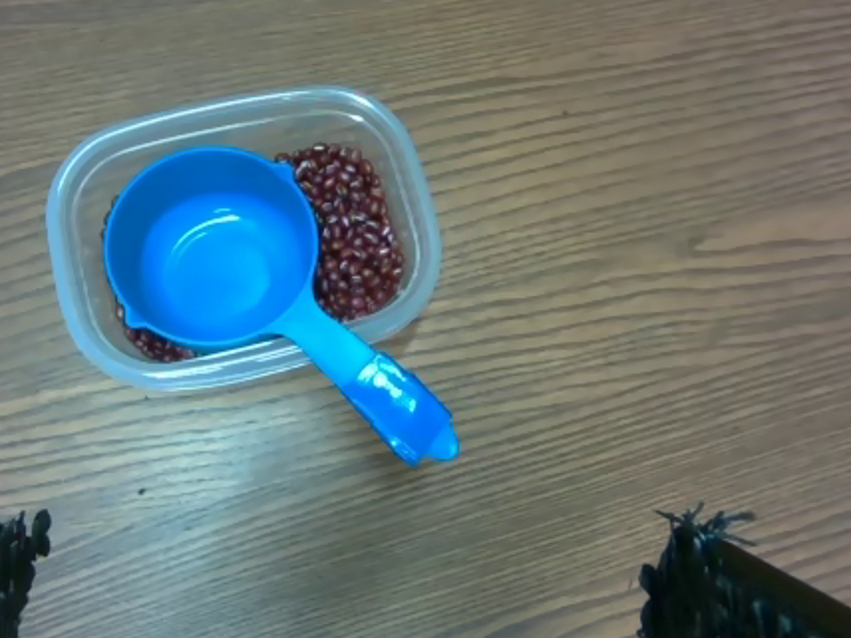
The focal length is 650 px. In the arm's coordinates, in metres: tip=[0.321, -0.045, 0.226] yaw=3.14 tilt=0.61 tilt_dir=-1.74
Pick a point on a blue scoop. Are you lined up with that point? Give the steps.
Blue scoop: pixel (209, 225)
Going straight down, the gripper lands at: (297, 473)
Offset right in the picture ≈ -0.045 m
Offset up in the picture ≈ 0.117 m
Picture right, in the arm's axes = (cos(yaw), sin(yaw)) = (cos(3.14), sin(3.14)) = (-1.000, 0.002)
Picture up, in the arm's axes = (-sin(yaw), cos(yaw)) = (-0.002, -1.000)
Move = offset right · picture right + offset up · picture up = -0.045 · (-1.000, 0.002) + 0.117 · (-0.002, -1.000) = (0.045, -0.117) m
Target = tip + move = (0.321, -0.045) + (0.045, -0.117) = (0.366, -0.162) m
Distance to move = √(0.045² + (-0.117)²) = 0.125 m
Lined up (within 0.02 m)? 0.125 ≥ 0.02, so no
